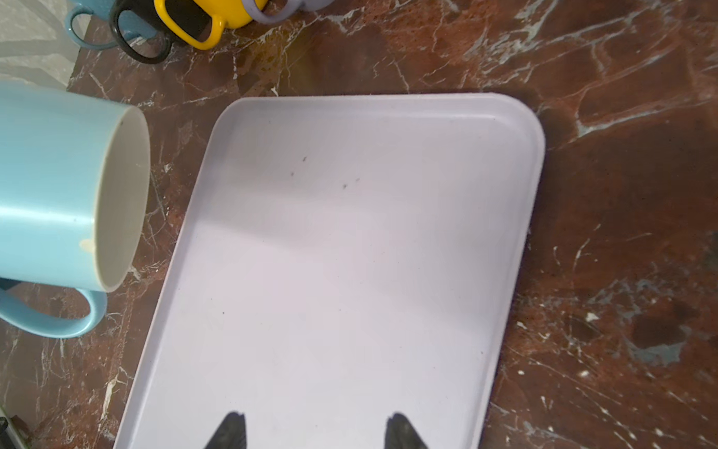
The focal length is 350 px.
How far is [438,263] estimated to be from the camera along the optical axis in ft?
0.710

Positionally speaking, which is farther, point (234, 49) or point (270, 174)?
point (234, 49)

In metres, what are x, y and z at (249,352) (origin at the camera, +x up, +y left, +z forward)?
(-0.092, 0.086, 0.259)

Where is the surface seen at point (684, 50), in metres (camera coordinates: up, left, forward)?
(0.079, -0.155, 0.196)

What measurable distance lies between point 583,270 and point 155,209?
1.229 feet

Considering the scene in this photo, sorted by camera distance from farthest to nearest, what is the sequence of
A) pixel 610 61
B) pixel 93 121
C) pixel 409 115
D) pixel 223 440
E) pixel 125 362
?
pixel 125 362
pixel 409 115
pixel 610 61
pixel 93 121
pixel 223 440

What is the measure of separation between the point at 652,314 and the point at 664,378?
0.025 metres

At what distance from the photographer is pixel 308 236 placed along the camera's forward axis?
260mm

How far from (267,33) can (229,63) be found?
0.052 metres

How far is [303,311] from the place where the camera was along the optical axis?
9.72 inches

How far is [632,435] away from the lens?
0.169 metres

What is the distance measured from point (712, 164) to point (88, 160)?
269 mm

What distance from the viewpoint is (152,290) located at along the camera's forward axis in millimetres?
329

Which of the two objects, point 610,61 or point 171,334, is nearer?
point 610,61

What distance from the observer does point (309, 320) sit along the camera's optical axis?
0.800ft

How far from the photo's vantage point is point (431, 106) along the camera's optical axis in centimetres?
23.7

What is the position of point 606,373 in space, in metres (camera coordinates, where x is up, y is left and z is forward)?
(-0.064, -0.111, 0.177)

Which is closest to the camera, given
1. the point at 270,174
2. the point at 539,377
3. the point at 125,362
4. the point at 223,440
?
the point at 223,440

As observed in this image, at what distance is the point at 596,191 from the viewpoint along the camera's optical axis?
0.196 metres

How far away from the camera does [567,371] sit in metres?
0.183

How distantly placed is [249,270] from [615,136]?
0.800ft

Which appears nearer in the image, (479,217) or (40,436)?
(479,217)

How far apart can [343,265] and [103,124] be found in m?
0.159
